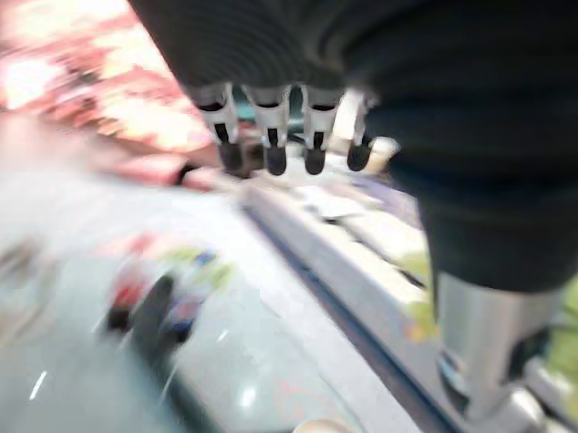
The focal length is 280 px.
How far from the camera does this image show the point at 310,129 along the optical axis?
6.34 inches

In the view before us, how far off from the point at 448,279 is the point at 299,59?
0.09m

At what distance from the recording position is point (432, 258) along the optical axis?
6.7cm

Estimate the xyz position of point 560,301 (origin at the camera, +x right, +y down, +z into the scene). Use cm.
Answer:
(6.1, 1.9, 6.1)

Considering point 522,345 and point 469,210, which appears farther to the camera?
point 522,345

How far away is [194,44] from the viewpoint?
6.0 cm

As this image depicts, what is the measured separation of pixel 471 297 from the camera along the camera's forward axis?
8.1cm

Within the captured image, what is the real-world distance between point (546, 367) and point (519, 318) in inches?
9.98

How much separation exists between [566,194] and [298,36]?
0.05 metres

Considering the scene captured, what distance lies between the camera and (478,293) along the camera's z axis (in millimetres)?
88

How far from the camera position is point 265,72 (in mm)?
62

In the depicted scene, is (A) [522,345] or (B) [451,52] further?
(A) [522,345]

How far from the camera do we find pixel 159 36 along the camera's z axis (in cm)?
6.1

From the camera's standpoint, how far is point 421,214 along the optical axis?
0.06 metres

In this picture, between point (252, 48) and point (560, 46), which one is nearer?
point (560, 46)

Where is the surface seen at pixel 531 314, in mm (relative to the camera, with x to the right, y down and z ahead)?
(60, 24, 67)

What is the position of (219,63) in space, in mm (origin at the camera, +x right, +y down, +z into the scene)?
(-15, -33, 64)

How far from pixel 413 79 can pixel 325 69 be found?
17 mm

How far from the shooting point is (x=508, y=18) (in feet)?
0.12

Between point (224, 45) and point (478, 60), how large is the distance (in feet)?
0.15
